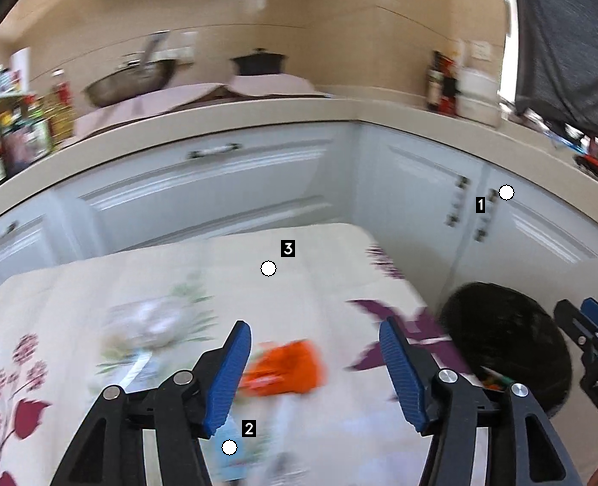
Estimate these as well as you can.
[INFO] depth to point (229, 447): 13.6 cm
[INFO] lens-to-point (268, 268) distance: 31.4 cm
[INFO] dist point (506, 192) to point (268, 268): 46.2 cm
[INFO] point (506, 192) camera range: 38.6 cm
